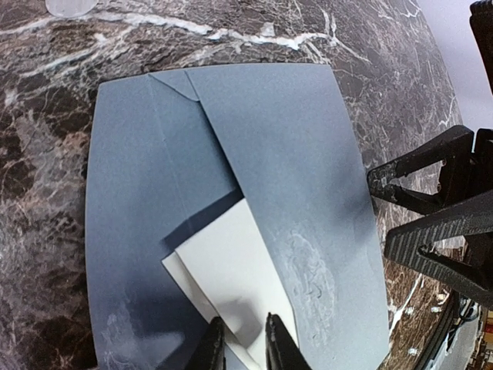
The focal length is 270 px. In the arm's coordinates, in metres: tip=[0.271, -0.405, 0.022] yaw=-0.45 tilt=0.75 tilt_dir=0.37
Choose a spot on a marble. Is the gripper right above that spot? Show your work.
Marble: pixel (377, 44)
Going straight down, the gripper lands at: (246, 326)
Error right in the image ≈ 0.146 m
Error up in the image ≈ 0.186 m
Image right, in the arm's axes = (cos(yaw), sin(yaw)) = (cos(-0.45), sin(-0.45)) = (0.900, -0.435)
Image up, in the arm's axes = (-sin(yaw), cos(yaw)) = (0.435, 0.900)
Move = error right * image right + error up * image up = 0.146 * (0.900, -0.435) + 0.186 * (0.435, 0.900) = (0.212, 0.104) m
Target = tip + move = (0.271, -0.405) + (0.212, 0.104) = (0.483, -0.301) m
Distance to move = sqrt(0.212^2 + 0.104^2) = 0.236 m
Lined up (within 0.02 m)? 0.236 >= 0.02, so no
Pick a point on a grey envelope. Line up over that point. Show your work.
Grey envelope: pixel (187, 140)
Going straight down, the gripper lands at: (246, 326)
Error right in the image ≈ -0.020 m
Error up in the image ≈ 0.071 m
Image right, in the arm's axes = (cos(yaw), sin(yaw)) = (cos(-0.45), sin(-0.45)) = (0.900, -0.435)
Image up, in the arm's axes = (-sin(yaw), cos(yaw)) = (0.435, 0.900)
Move = error right * image right + error up * image up = -0.020 * (0.900, -0.435) + 0.071 * (0.435, 0.900) = (0.013, 0.073) m
Target = tip + move = (0.271, -0.405) + (0.013, 0.073) = (0.284, -0.332) m
Distance to move = sqrt(0.013^2 + 0.073^2) = 0.074 m
Already lined up (within 0.02 m)? 0.074 >= 0.02, so no
